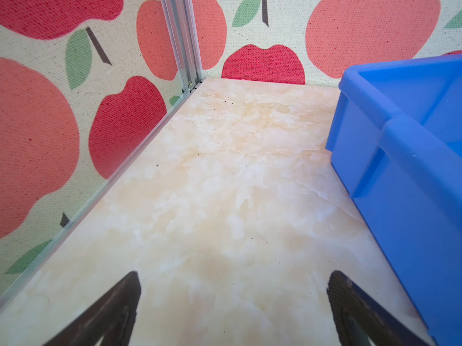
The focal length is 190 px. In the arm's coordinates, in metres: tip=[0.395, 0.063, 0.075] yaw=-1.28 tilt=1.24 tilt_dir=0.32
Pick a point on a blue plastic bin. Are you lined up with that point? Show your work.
Blue plastic bin: at (421, 144)
Where the gripper would land if lowered vertically: (240, 312)
Error right in the image: about 0.103 m
Error up in the image: about 0.050 m
Image right, in the arm's axes = (cos(yaw), sin(yaw)) = (cos(-1.28), sin(-1.28)) = (0.287, -0.958)
Image up, in the arm's axes = (-sin(yaw), cos(yaw)) = (0.958, 0.287)
Move = error right * image right + error up * image up = 0.103 * (0.287, -0.958) + 0.050 * (0.958, 0.287) = (0.077, -0.084) m
Target = tip + move = (0.395, 0.063) + (0.077, -0.084) = (0.472, -0.021) m
Distance to move = sqrt(0.077^2 + (-0.084)^2) = 0.114 m
Lined up (within 0.02 m)? 0.114 >= 0.02, so no
